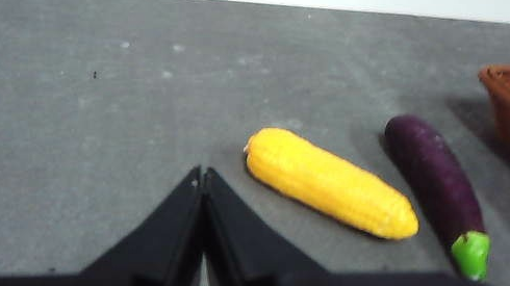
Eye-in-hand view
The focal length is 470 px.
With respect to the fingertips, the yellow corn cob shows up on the right side of the frame.
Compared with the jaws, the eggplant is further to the right in the image.
